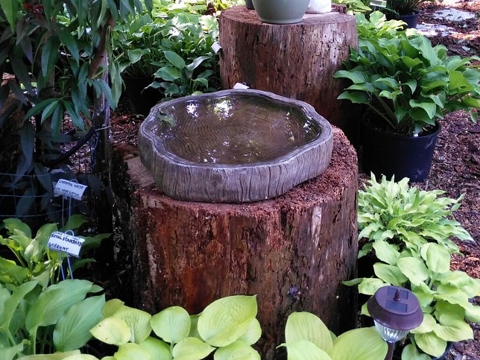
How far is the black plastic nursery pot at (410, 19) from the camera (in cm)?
526.2
